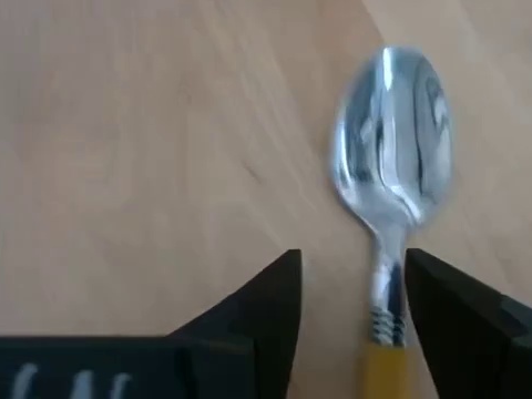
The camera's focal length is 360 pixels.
Input: my fingertips and the spoon at (390,151), less than 2cm apart? (yes/no)
Output: no
